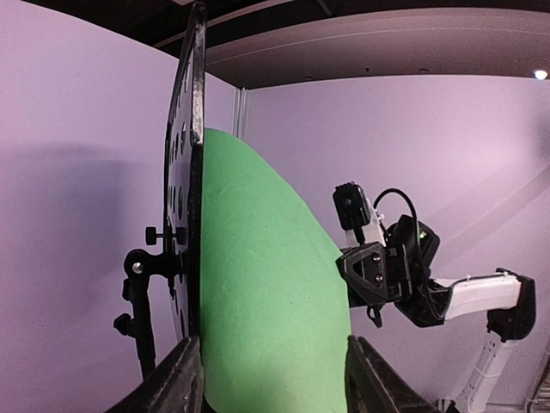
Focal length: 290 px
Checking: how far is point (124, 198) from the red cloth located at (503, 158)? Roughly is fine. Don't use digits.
Not in the image.

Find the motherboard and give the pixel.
Not visible.

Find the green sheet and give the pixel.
(267, 293)

